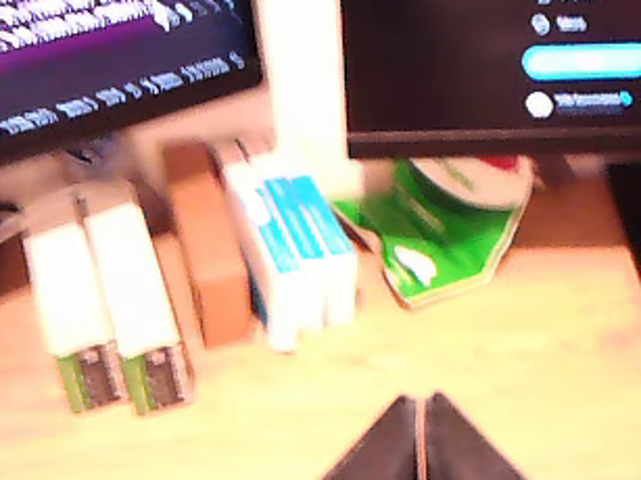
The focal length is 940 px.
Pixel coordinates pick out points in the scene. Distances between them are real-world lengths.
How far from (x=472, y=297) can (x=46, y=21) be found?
299 millimetres

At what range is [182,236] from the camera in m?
0.582

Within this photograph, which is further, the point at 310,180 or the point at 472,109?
the point at 310,180

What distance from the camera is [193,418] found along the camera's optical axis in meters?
0.539

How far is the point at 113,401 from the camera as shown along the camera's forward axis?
0.550 meters

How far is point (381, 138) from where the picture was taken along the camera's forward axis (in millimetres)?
521

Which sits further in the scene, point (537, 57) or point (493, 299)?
point (493, 299)

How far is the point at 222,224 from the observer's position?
58.6 cm

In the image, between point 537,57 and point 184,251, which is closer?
point 537,57

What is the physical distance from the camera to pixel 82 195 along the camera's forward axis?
625mm

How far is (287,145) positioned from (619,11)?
0.249 meters

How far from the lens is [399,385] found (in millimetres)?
547

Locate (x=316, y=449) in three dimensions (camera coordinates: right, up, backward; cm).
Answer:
(-0.2, -11.4, -51.4)

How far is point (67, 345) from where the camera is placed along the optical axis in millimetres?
518

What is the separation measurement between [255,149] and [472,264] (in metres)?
0.169

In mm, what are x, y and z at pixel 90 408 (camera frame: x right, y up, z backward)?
(-129, -95, -549)

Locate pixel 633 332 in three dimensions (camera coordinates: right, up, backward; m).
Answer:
(0.191, -0.057, -0.564)

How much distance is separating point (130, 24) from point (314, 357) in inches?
8.59

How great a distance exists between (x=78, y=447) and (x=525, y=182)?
1.003 feet

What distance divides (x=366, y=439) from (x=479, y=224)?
1.690 feet

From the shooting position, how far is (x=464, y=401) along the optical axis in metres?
0.533
